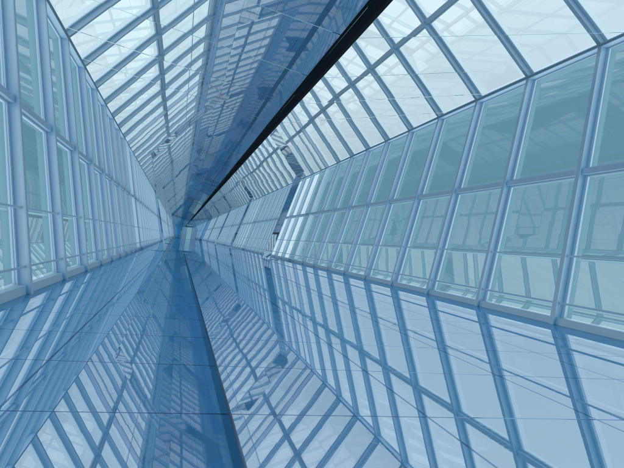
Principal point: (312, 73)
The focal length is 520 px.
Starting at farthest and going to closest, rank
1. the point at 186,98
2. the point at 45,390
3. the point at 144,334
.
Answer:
1. the point at 186,98
2. the point at 144,334
3. the point at 45,390

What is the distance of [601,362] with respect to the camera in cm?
461

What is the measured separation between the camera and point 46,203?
59.5 feet

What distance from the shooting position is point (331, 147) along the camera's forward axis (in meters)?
18.1

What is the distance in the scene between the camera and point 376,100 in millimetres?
11402

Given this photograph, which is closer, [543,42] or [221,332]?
[221,332]

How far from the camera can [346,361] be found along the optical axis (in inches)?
148

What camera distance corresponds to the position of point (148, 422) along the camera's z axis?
88.1 inches

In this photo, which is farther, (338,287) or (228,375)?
(338,287)

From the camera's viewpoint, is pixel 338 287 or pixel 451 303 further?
pixel 338 287

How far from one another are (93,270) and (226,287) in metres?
2.87

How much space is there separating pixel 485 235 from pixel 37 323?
3691 centimetres

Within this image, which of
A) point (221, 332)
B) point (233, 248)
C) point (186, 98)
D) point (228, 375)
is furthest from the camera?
point (233, 248)

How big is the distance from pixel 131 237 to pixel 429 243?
2075cm

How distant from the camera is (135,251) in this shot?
65.2ft

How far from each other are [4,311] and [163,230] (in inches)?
1536

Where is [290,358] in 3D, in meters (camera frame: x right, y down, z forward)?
(-0.16, 2.06, 3.73)

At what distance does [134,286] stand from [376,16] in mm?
5316

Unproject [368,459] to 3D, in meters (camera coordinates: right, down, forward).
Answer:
(0.23, 1.53, 2.04)

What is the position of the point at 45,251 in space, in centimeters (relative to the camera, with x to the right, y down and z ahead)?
(-883, 590, 1709)

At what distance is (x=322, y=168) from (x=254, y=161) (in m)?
6.63

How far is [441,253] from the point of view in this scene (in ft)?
37.1

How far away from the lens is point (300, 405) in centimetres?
265
